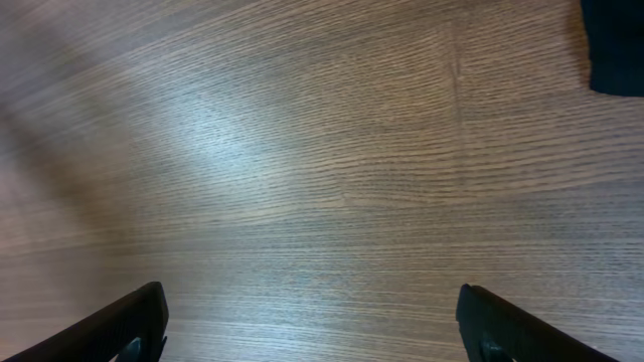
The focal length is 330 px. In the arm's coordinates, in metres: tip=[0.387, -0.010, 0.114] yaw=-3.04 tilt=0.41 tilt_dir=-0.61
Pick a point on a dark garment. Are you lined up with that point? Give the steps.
Dark garment: at (614, 16)
Spot straight below the gripper: (380, 203)
Gap right in the image ≈ 0.108 m
Gap up in the image ≈ 0.102 m
Image right, in the arm's axes = (cos(yaw), sin(yaw)) = (cos(-3.04), sin(-3.04)) = (-0.995, -0.101)
Image up, in the arm's axes = (-sin(yaw), cos(yaw)) = (0.101, -0.995)
Move = gap right · image right + gap up · image up = 0.108 · (-0.995, -0.101) + 0.102 · (0.101, -0.995) = (-0.097, -0.112) m
New position = tip + move = (0.387, -0.010) + (-0.097, -0.112) = (0.290, -0.122) m
Length of the move = √((-0.097)² + (-0.112)²) = 0.148 m
Lined up (within 0.02 m)? 0.148 ≥ 0.02, so no
